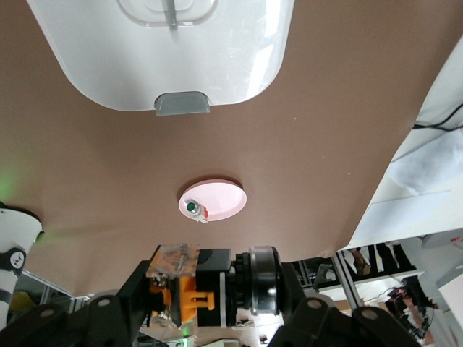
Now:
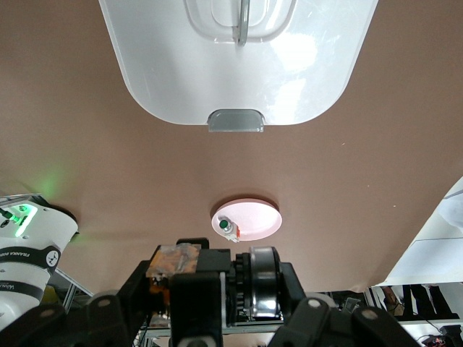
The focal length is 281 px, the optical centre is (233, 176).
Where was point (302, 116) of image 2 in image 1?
[244, 94]
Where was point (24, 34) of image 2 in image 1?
out of view
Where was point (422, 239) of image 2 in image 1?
[377, 202]
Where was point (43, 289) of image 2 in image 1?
[11, 292]
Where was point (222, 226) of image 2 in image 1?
[189, 209]
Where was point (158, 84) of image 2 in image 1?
[99, 73]
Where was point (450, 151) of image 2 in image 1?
[391, 118]
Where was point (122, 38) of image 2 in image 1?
[53, 27]
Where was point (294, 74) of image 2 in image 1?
[230, 54]
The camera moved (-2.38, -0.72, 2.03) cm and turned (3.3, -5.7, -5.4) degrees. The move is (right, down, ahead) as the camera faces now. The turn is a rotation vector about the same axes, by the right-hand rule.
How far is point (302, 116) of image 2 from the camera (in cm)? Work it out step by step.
In image 1: (244, 94)
Lens distortion: small
With the camera's turn undone = (244, 94) rotated by (-3.3, 5.7, 5.4) degrees = (279, 113)
Shift in x = 279 - 302 = -23 px
Pixels from centre = 279 - 233 = 46 px
Depth = (focal length * move right - pixels from centre * move ahead) / shift = (281 * (-2.38) - 46 * 2.03) / (-23) = (-668.78 - 93.38) / (-23) = -762.16 / (-23) = 33.1 cm
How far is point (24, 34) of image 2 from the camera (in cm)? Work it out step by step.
In image 1: out of view, so can't triangulate
Depth ~ 39.4 cm
